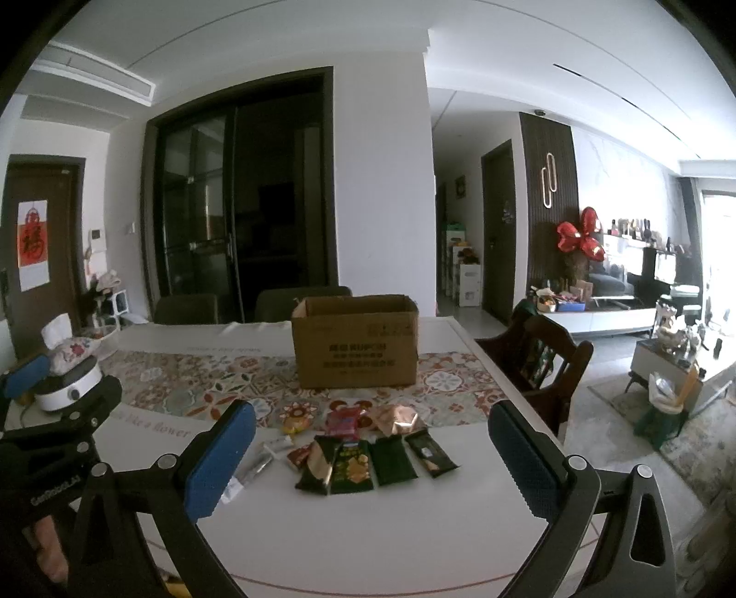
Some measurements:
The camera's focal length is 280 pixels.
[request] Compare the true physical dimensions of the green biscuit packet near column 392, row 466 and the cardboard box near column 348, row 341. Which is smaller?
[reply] green biscuit packet
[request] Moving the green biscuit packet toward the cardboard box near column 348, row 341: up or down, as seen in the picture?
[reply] up
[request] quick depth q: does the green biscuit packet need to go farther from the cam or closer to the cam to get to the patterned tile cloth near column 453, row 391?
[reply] farther
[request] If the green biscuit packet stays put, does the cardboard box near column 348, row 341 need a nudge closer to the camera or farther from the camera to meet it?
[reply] closer
